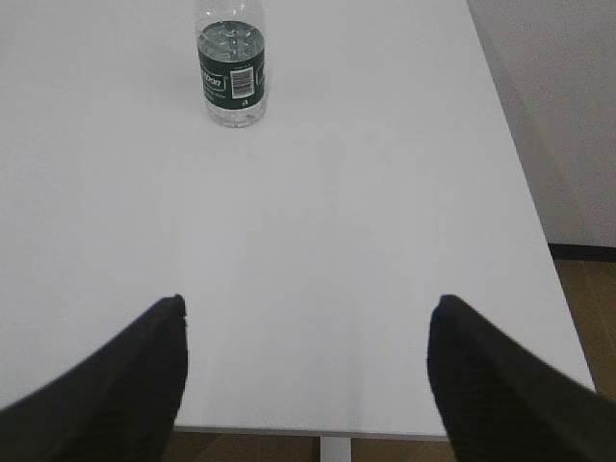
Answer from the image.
**How far from the spot at pixel column 207, row 374 is the spot at pixel column 338, row 238?
Options: 68.7 centimeters | 32.1 centimeters | 7.0 centimeters | 15.0 centimeters**
15.0 centimeters

**In three-dimensional space, how far apart are the spot at pixel column 90, row 153 and the spot at pixel column 575, row 207?
Options: 224.9 centimeters | 477.9 centimeters | 1015.4 centimeters | 105.9 centimeters**
105.9 centimeters

**What's the distance from my viewpoint to the spot at pixel column 90, row 153?
Options: 29.8 centimeters | 43.7 centimeters | 94.2 centimeters | 64.2 centimeters**
43.7 centimeters

**Depth-wise, which is further back, the spot at pixel column 338, row 238 or the spot at pixel column 575, row 207?
Options: the spot at pixel column 575, row 207 | the spot at pixel column 338, row 238**
the spot at pixel column 575, row 207

